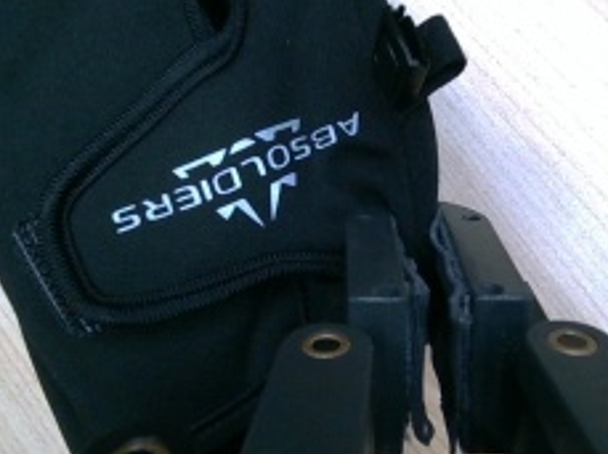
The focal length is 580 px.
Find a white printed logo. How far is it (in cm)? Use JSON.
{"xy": [216, 176], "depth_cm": 9.3}
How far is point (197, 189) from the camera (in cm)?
9.3
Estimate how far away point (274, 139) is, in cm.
9.5
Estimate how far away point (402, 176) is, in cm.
9.8
